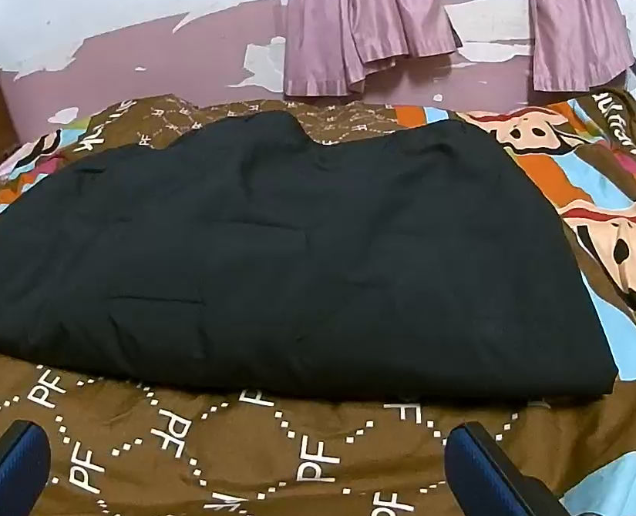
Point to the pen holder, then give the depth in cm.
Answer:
This photo doesn't show any pen holder.
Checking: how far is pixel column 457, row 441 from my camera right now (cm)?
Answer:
10.6 cm
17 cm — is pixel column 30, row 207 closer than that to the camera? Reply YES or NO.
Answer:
NO
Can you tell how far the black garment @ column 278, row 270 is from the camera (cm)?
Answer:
29.7 cm
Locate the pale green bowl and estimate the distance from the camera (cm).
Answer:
I can't answer that: there isn't a pale green bowl in the photo.
